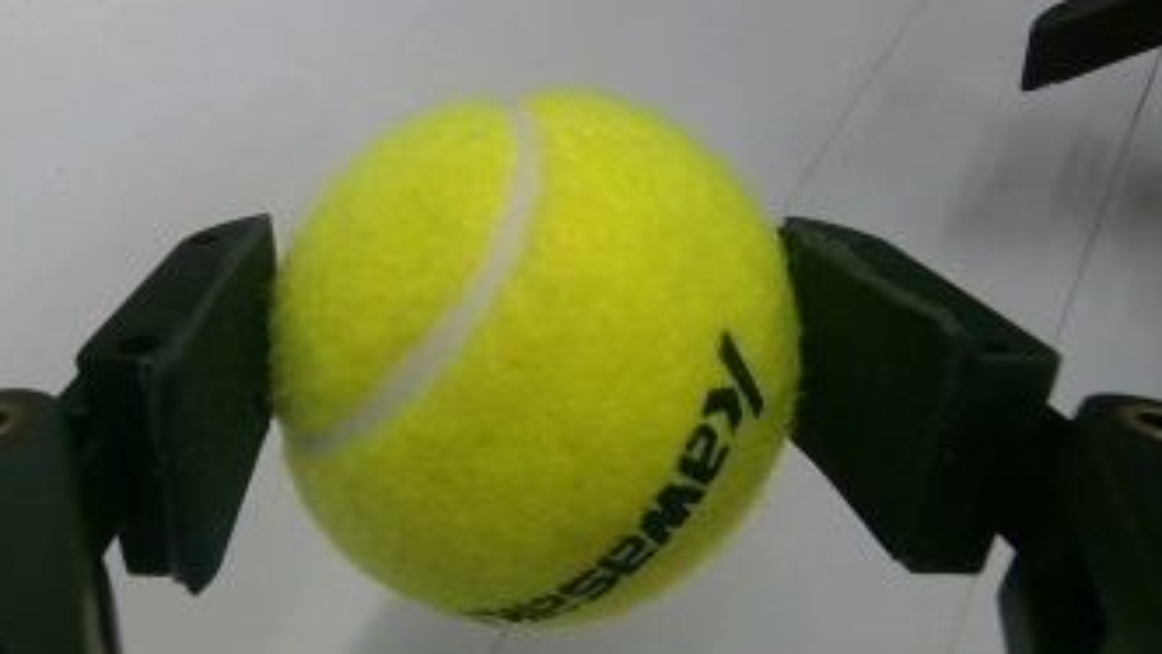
distance camera to the tennis ball: 8 centimeters
width of the tennis ball in scene: 7 centimeters
